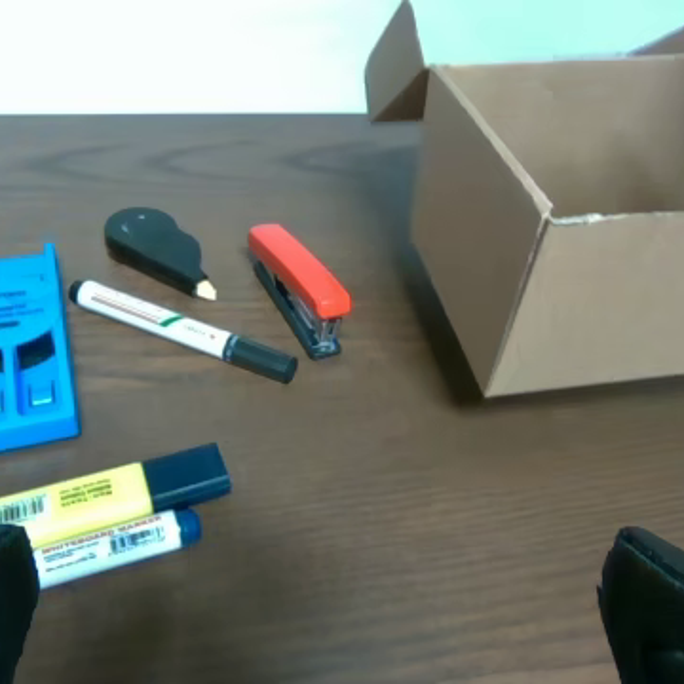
The along-axis distance from the fingertips to the yellow highlighter works out to 12 centimetres.
The straight-line distance between the gripper tips and the blue case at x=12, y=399 is 23 centimetres.
With respect to the fingers, the yellow highlighter is located on the left.
